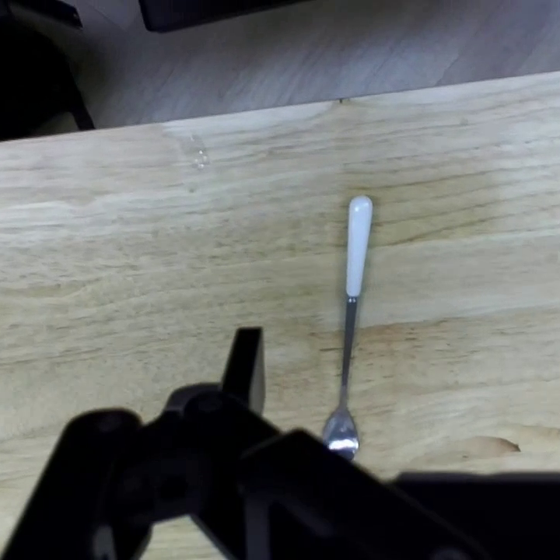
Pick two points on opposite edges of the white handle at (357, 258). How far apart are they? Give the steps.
Real size ≈ 6.2 cm
Opposite edges: (355, 297), (361, 196)
Size in the image = √((361 − 355)² + (297 − 196)²) = 101 px
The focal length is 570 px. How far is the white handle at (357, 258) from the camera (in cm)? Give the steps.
Depth = focal length × real size ÷ size in the image = 570 × 6.2 ÷ 101 = 35.0 cm
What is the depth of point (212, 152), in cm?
33.0
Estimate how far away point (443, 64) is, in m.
0.978
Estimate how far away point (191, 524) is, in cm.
40.2
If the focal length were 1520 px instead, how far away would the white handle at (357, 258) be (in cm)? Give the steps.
Depth = focal length × real size ÷ size in the image = 1520 × 6.2 ÷ 101 = 93.3 cm
